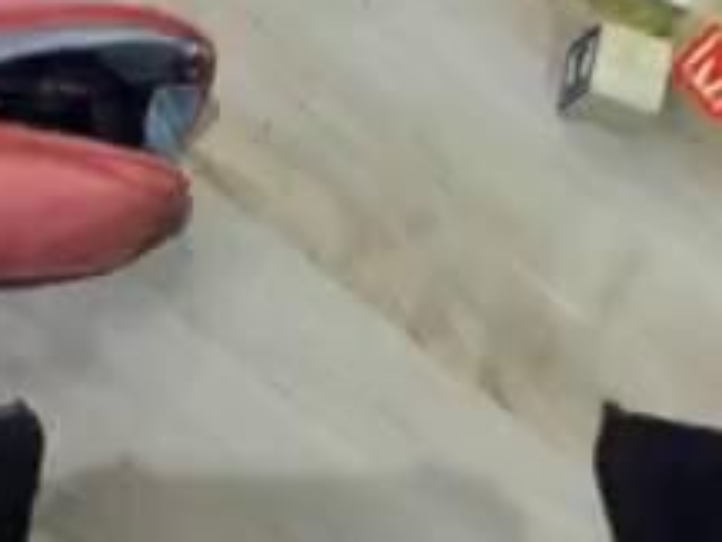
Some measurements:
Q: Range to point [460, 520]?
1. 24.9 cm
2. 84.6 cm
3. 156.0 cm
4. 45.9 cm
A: 4
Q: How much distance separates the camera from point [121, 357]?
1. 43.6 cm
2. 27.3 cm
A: 1
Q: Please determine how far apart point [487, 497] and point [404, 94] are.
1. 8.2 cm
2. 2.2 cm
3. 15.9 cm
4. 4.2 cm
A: 3
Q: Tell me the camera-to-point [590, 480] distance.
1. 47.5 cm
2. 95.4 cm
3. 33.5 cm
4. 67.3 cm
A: 1
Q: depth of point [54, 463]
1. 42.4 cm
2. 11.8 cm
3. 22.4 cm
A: 1
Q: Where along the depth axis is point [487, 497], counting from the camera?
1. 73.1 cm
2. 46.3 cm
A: 2
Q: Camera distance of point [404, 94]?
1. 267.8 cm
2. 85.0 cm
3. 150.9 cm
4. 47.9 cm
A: 4
